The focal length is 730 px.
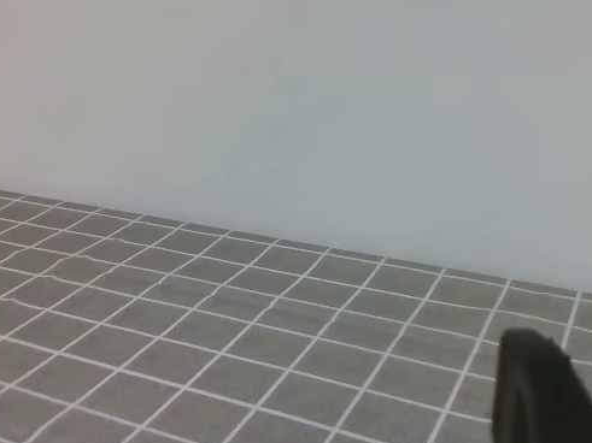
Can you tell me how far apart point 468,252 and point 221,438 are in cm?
24.8

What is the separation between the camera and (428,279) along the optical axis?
0.524m

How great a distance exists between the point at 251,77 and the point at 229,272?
15.0 cm

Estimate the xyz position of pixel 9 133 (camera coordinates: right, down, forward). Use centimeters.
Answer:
(-27.0, -8.3, 69.9)

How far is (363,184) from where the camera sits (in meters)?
0.554

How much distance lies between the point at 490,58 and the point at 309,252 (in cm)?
19.9

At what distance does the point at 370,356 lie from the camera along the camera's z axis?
43.3cm

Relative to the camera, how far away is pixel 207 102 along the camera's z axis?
58.8 cm

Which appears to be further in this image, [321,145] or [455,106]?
[321,145]

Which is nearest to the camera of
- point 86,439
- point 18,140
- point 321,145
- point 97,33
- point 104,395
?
point 86,439

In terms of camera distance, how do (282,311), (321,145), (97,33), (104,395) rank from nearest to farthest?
1. (104,395)
2. (282,311)
3. (321,145)
4. (97,33)

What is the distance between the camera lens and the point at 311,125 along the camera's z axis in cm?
55.6

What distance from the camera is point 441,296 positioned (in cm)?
50.0

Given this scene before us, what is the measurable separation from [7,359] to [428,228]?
0.299 m

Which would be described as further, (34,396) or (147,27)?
(147,27)

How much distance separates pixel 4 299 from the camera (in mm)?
517

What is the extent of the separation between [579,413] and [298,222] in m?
0.507

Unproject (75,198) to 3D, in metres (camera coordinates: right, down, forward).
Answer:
(-0.207, -0.022, 0.691)

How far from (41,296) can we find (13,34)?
264 millimetres

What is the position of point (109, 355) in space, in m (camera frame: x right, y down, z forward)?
(-0.113, 0.081, 0.443)

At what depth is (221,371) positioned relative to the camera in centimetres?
42.5

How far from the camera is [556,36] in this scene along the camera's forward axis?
45.7 centimetres
